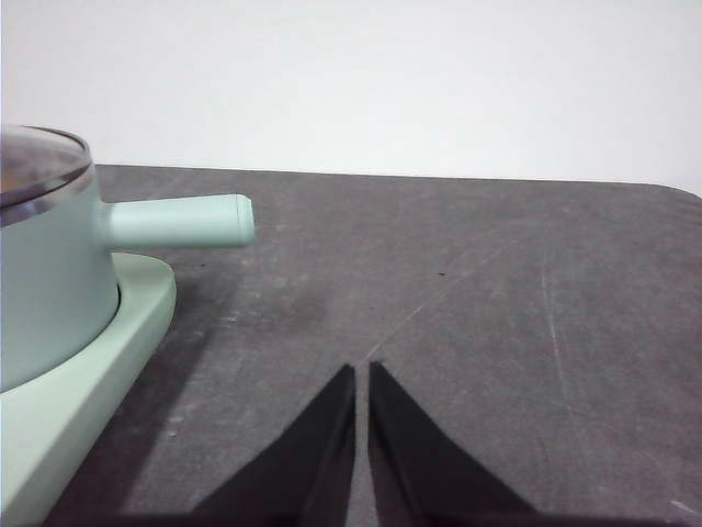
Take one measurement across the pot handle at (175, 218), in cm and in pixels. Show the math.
Real size ≈ 2.7 cm
Endpoints: (175, 199), (177, 246)
Size in the image = √((177 − 175)² + (246 − 199)²) = 47 px
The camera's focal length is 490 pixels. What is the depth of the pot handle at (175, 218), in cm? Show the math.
Depth = focal length × real size / size in the image = 490 × 2.7 / 47 = 28.1 cm
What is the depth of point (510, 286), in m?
0.453
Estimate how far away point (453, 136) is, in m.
0.703
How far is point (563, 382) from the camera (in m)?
0.339
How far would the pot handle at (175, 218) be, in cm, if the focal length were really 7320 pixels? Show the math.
Depth = focal length × real size / size in the image = 7320 × 2.7 / 47 = 420.5 cm
